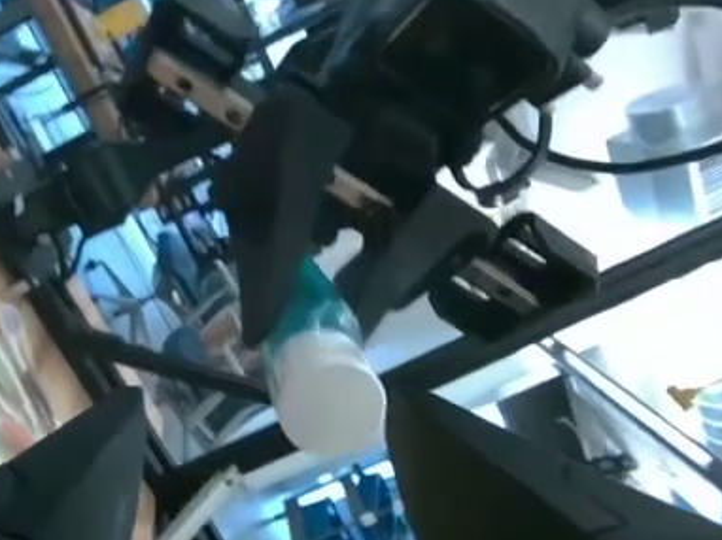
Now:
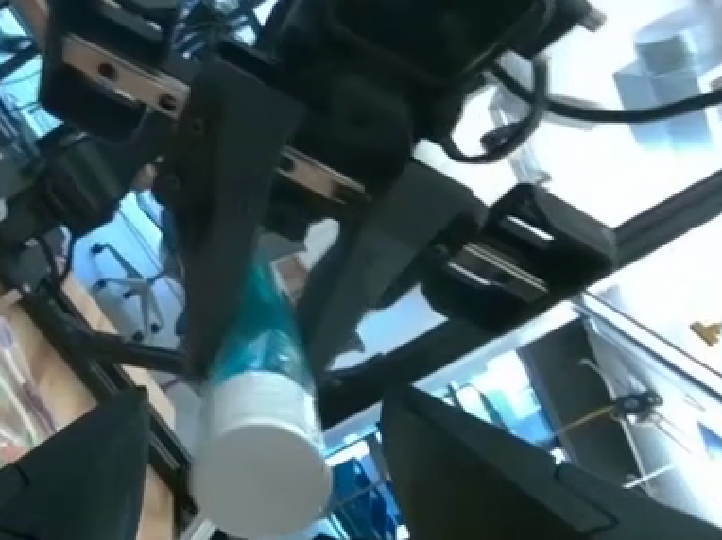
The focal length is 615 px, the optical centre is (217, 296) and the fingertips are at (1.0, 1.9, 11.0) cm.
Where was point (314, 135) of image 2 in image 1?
[355, 154]
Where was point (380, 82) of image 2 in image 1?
[417, 115]
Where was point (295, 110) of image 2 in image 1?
[347, 131]
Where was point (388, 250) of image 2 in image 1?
[413, 256]
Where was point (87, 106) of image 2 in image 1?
[157, 114]
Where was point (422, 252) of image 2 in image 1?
[441, 260]
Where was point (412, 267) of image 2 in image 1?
[432, 272]
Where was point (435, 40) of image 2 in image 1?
[465, 86]
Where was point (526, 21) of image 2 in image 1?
[540, 77]
